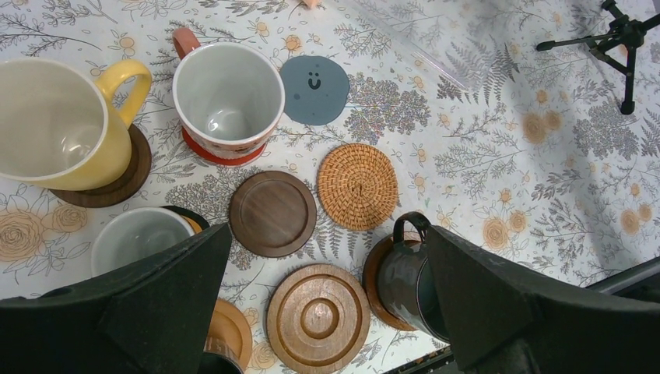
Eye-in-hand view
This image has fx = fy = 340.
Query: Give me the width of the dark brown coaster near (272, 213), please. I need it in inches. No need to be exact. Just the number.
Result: 4
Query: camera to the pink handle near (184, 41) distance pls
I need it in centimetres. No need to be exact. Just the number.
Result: 27
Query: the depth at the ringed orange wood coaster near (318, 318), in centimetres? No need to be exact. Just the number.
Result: 35
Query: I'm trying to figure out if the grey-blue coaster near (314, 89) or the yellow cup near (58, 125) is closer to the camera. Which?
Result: yellow cup
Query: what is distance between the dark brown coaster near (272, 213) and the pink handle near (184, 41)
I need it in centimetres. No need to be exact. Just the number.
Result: 17
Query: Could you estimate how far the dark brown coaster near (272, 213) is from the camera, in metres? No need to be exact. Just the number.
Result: 0.35
